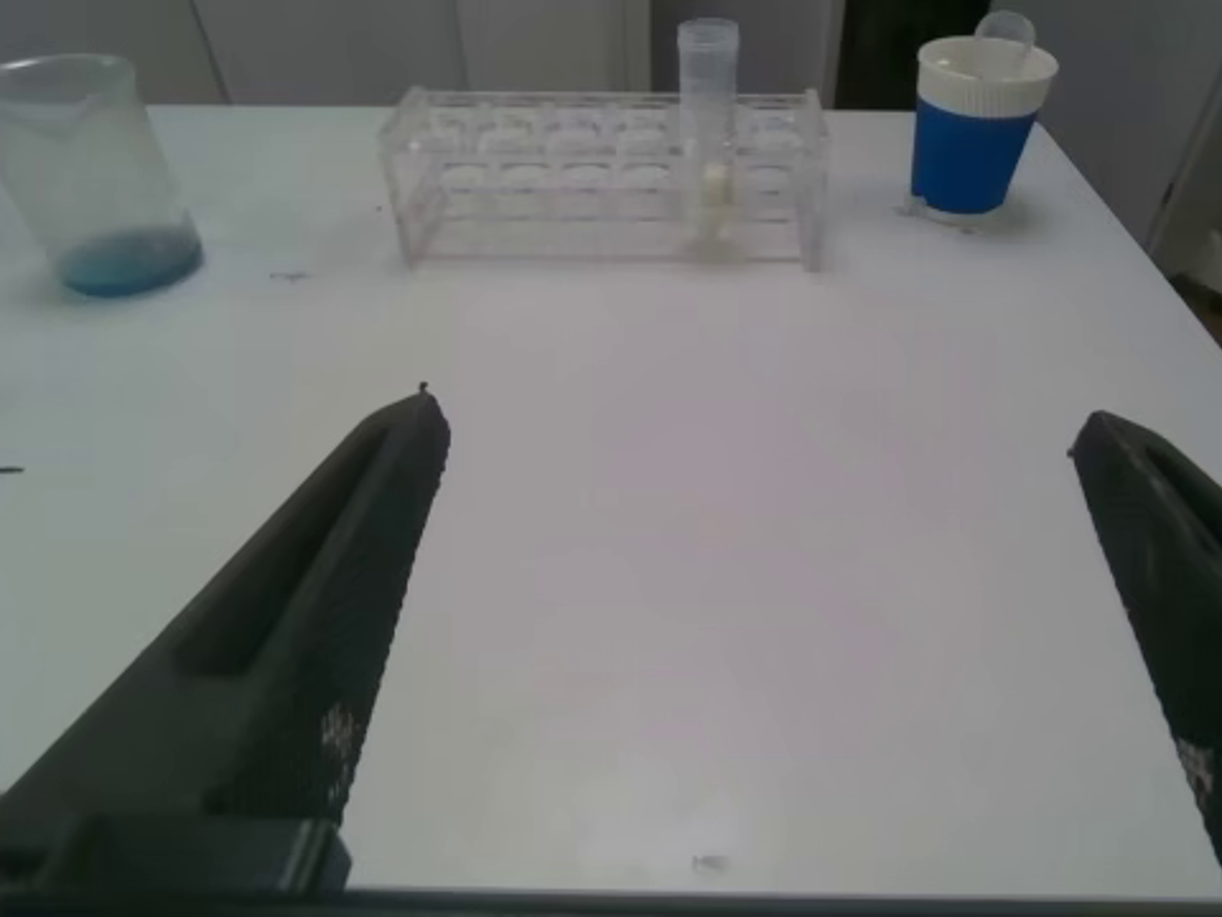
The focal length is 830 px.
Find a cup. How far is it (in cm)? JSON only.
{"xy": [978, 113], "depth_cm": 46.1}
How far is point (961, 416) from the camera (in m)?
0.378
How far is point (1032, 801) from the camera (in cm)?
25.0
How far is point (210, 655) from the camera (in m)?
0.078
